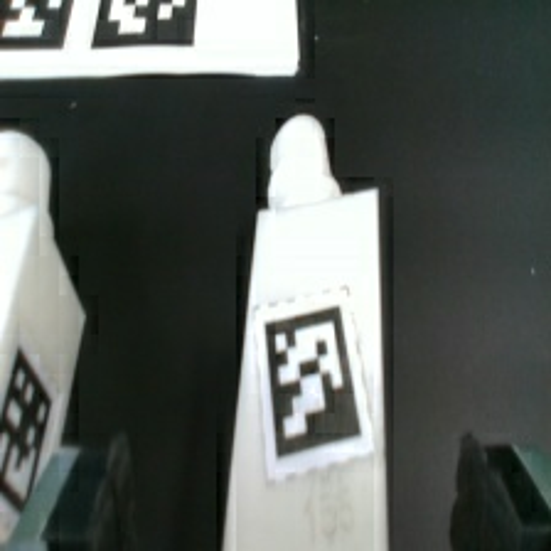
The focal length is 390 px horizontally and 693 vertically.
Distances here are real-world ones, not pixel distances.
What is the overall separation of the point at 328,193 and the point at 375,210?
0.015m

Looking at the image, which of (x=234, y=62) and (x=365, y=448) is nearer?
(x=365, y=448)

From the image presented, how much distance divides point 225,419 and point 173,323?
28 millimetres

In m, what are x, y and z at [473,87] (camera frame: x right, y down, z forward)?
(0.088, -0.047, 0.178)

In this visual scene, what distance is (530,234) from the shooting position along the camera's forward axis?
5.96 inches

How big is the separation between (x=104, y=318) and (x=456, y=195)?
0.449ft

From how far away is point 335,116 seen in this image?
171 mm

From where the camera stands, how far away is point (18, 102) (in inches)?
6.72

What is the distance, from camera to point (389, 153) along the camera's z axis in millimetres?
164

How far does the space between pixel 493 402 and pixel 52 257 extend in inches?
5.58

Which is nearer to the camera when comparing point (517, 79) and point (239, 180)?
point (239, 180)

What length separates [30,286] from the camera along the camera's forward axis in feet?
0.352

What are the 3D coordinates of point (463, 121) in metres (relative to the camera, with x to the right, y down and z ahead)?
(0.081, -0.037, 0.171)

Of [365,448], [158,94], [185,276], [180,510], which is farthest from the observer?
[158,94]

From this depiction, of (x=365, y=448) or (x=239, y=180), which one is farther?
(x=239, y=180)

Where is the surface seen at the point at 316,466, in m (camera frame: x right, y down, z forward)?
(0.008, 0.024, 0.086)

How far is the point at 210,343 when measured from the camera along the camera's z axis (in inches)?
5.29

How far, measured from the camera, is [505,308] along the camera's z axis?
5.54 inches

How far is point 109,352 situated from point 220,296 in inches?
1.52

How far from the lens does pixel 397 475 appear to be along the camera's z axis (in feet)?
0.396

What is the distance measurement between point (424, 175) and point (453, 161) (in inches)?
0.56

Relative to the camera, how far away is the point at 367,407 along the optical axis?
9.0cm

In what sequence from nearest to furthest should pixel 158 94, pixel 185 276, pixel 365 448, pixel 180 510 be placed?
pixel 365 448
pixel 180 510
pixel 185 276
pixel 158 94
